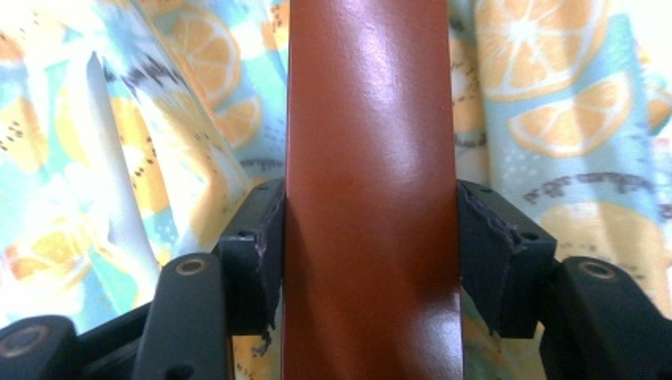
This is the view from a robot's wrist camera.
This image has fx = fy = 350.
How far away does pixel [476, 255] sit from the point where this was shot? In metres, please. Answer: That's 0.08 m.
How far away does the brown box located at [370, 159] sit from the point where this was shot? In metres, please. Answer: That's 0.09 m.
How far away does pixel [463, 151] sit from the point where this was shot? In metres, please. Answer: That's 0.16 m.
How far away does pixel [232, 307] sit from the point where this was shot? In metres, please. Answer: That's 0.07 m.
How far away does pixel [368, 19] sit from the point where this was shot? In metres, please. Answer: That's 0.10 m.
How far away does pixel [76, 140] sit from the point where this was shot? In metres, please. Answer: That's 0.13 m.
